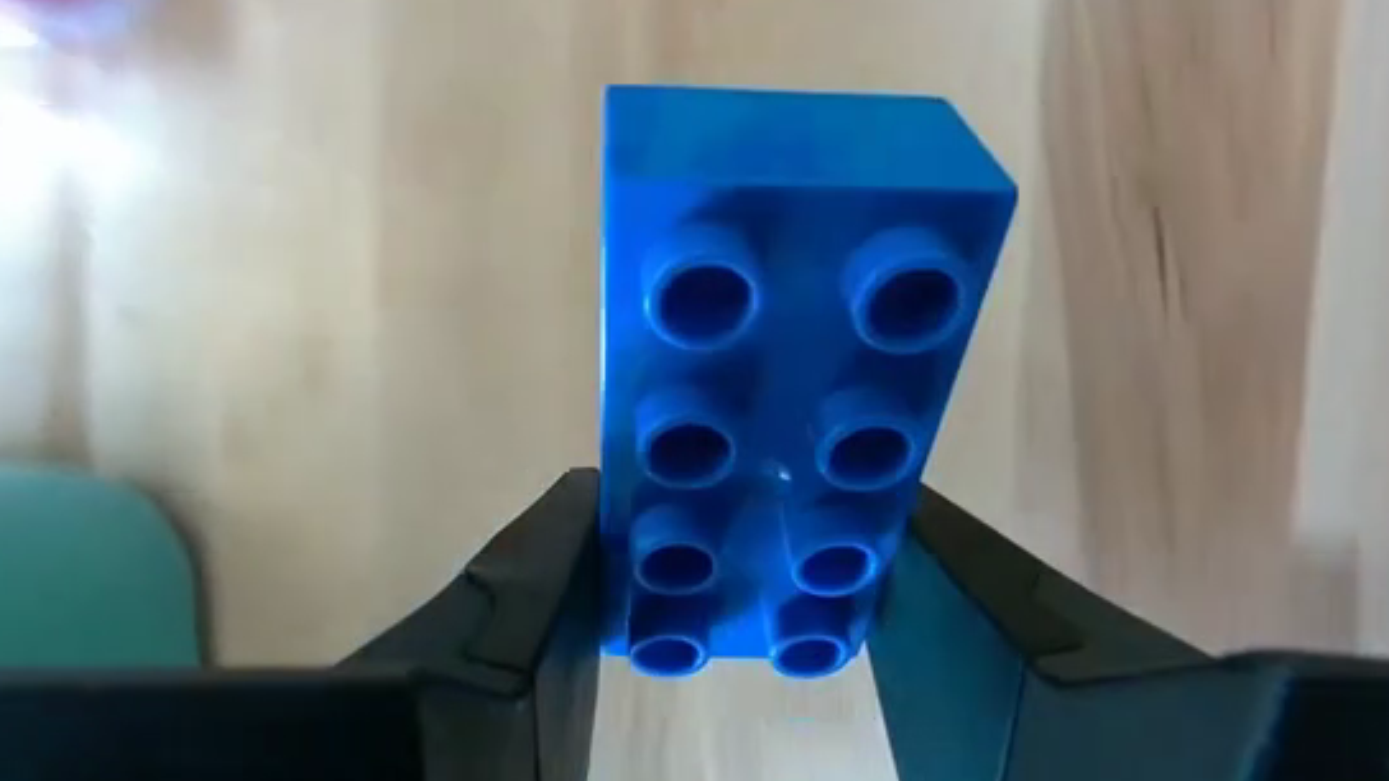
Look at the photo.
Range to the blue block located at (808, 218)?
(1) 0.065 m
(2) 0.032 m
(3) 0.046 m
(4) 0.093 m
1
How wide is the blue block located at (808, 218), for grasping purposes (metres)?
0.031 m
